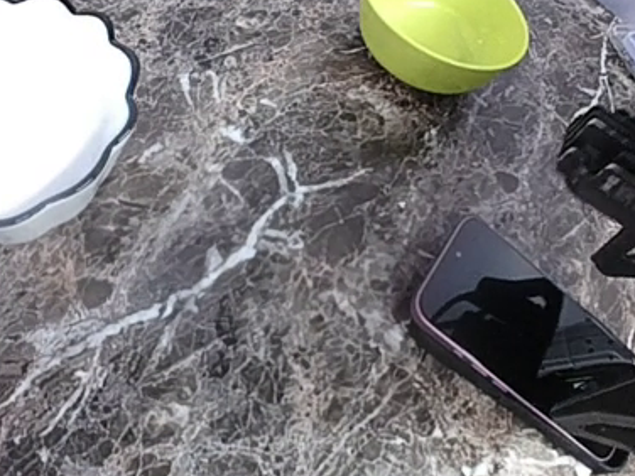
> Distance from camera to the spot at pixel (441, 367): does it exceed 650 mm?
no
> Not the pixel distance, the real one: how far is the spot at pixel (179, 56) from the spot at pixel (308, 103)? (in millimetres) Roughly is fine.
81 mm
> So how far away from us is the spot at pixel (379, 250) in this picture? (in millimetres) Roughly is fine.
303 mm
